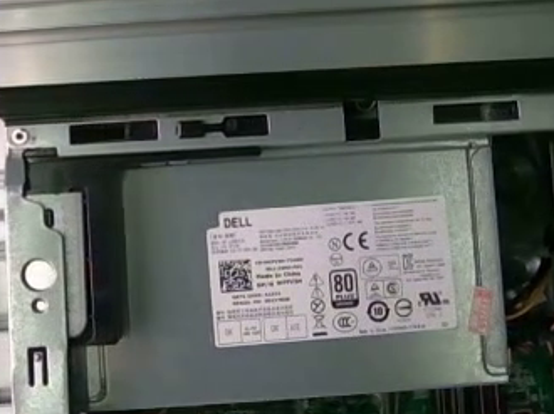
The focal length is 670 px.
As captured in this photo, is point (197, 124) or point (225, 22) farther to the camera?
point (225, 22)

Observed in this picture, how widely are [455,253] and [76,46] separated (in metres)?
0.243

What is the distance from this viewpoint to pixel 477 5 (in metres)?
0.395

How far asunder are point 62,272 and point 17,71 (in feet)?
0.685

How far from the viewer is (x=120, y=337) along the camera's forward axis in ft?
0.669

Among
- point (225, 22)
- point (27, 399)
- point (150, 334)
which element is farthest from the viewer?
point (225, 22)

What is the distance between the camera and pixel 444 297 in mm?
220

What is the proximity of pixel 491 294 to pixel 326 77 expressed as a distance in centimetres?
8.7

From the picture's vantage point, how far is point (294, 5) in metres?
0.379

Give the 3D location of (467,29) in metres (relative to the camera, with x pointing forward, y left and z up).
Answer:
(0.394, -0.108, 0.102)

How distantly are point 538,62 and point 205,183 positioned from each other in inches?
4.32

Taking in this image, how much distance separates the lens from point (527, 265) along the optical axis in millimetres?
382

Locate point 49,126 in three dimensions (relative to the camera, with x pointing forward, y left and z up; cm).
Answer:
(19.3, 6.9, 2.4)

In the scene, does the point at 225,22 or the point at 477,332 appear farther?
the point at 225,22

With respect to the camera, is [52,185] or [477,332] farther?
[477,332]

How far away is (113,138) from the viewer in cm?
19.7

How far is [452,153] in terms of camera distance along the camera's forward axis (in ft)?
0.726

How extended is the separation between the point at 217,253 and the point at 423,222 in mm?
67

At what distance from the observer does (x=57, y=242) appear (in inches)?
7.42

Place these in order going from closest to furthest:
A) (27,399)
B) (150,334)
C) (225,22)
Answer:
(27,399) → (150,334) → (225,22)

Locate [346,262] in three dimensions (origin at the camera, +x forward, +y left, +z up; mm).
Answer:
(216, -21, -17)

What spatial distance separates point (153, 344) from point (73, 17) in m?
0.229

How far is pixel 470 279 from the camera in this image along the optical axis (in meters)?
0.221
